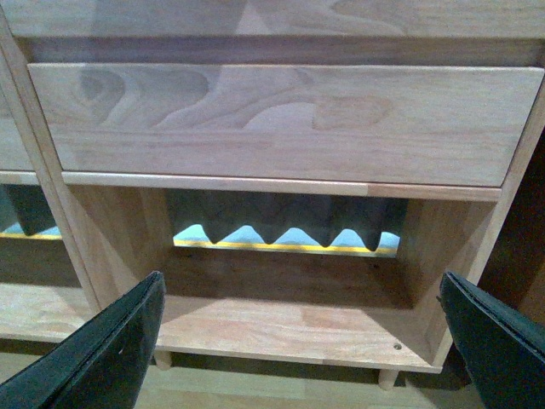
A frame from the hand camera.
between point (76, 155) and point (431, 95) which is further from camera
point (76, 155)
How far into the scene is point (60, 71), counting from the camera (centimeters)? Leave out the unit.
36.7
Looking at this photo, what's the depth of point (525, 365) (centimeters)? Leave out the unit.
7.1
